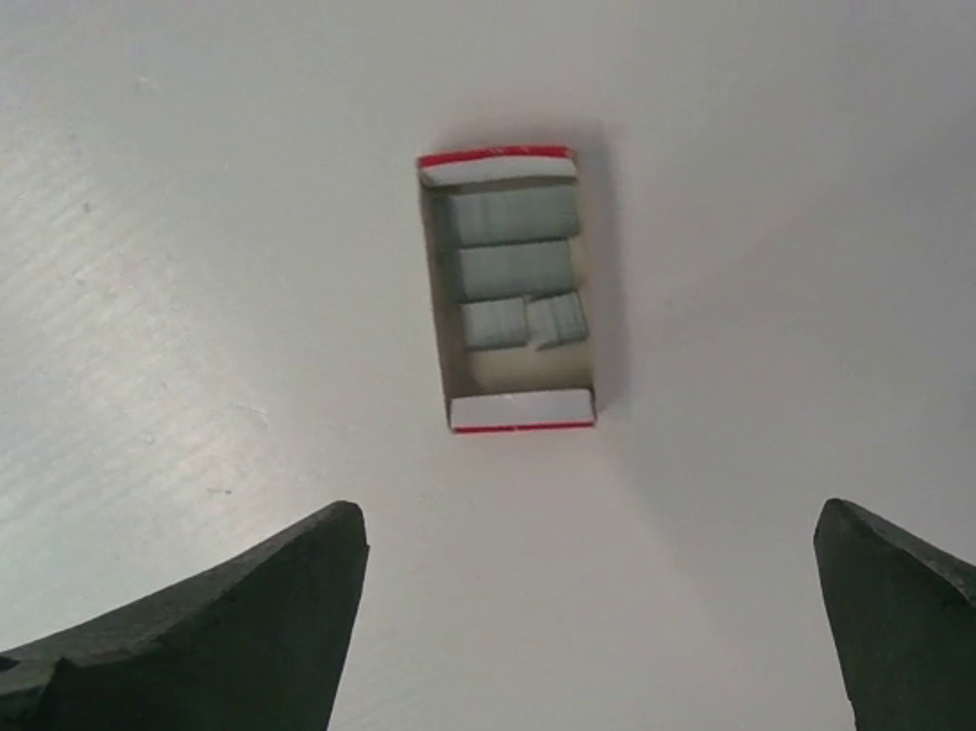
Report the depth value at the small box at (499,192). Answer in m. No need to be exact.
=> 0.19
left or right of the jaws: the small box
=> left
